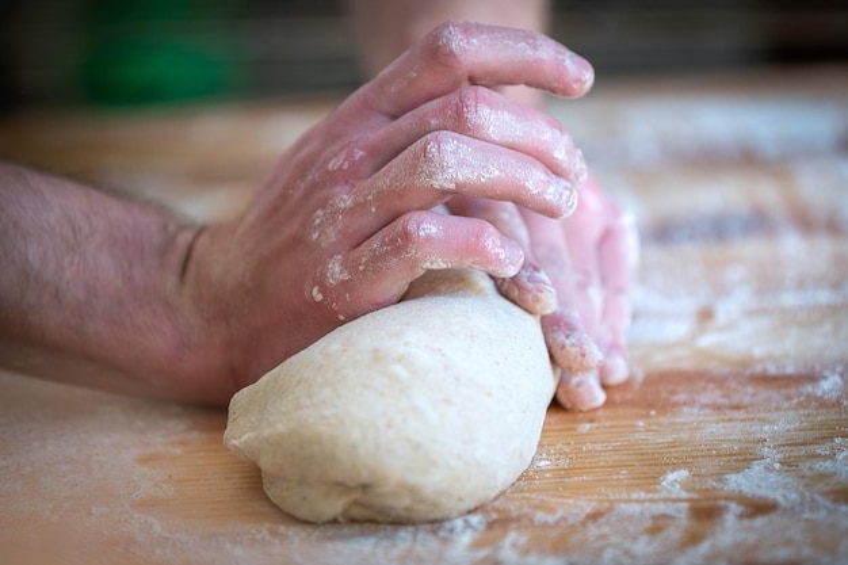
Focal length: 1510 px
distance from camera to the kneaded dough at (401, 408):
0.622 m
